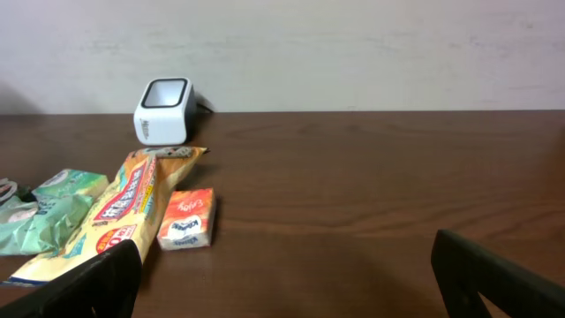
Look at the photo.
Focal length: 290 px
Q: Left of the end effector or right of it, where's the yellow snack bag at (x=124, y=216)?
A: Left.
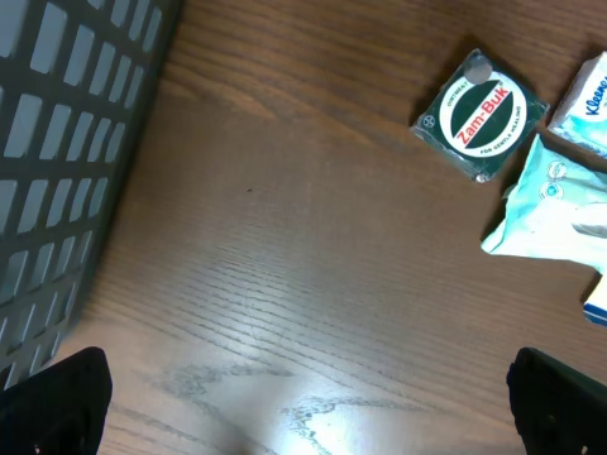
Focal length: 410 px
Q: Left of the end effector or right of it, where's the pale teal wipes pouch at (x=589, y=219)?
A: Right.
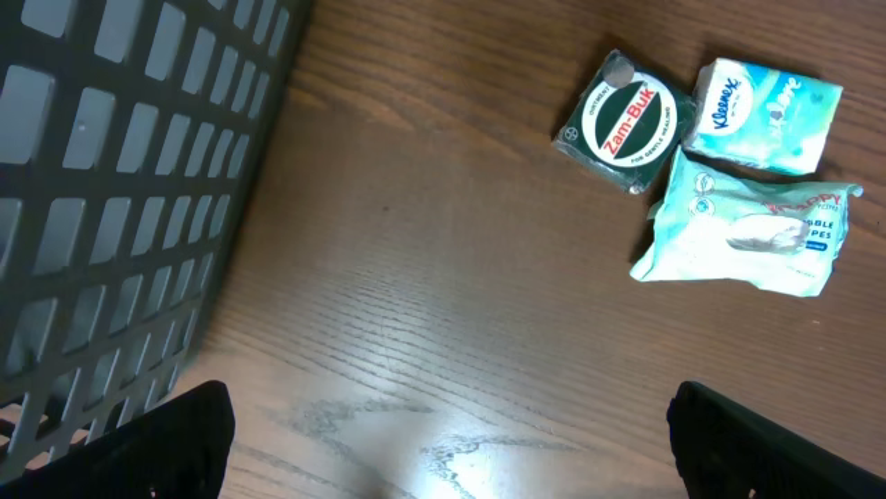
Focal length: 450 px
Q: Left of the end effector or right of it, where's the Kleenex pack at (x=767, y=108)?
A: Right.
